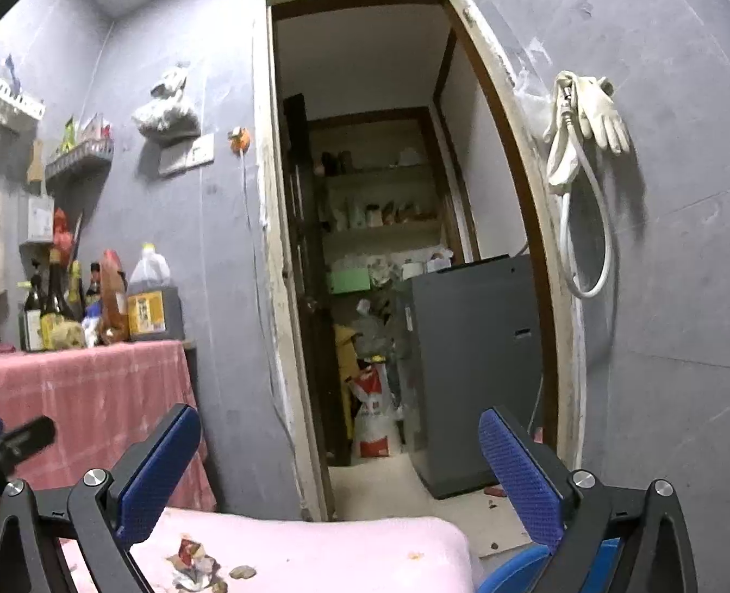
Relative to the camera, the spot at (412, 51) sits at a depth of 1482 mm.
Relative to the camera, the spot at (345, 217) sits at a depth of 2061 mm.
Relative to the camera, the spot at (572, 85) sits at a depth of 552 mm.
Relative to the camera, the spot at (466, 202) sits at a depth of 1863 mm.
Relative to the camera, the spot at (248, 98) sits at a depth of 777 mm.
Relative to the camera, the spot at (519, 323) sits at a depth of 1117 mm.
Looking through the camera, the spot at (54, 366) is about 291 mm away.
